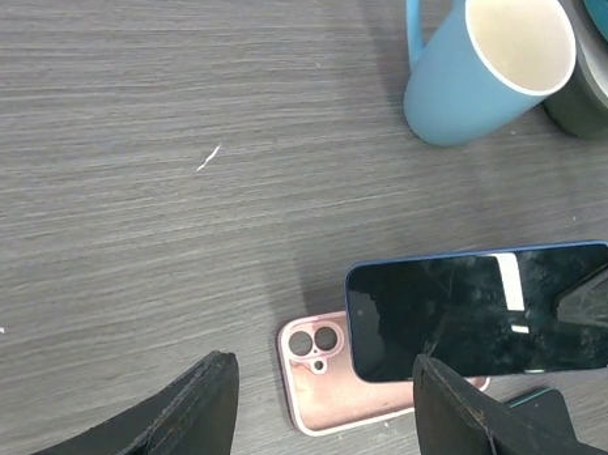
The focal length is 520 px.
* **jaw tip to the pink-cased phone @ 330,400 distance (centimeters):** 19.4
